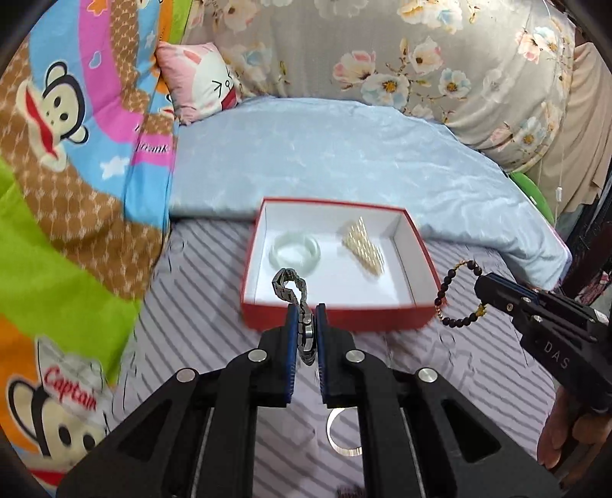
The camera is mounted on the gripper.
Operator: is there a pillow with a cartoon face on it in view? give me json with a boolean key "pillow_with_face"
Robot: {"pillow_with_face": true}
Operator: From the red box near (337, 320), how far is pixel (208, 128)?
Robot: 67.5 centimeters
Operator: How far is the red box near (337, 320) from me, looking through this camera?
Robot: 24.0 centimeters
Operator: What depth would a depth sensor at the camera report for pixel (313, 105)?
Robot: 85.4 centimeters
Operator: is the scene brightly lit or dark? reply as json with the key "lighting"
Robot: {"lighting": "bright"}
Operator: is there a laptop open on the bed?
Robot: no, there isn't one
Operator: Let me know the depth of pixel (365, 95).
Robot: 88.5 centimeters
